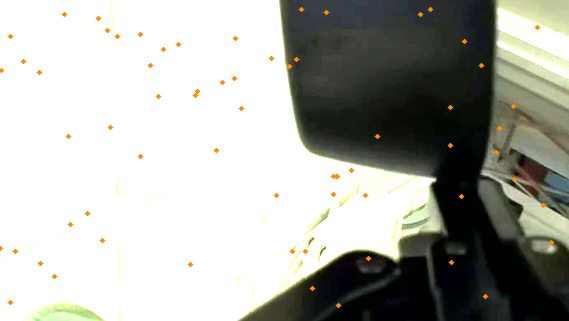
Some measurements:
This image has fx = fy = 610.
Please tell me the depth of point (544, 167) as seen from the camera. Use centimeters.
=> 330.2
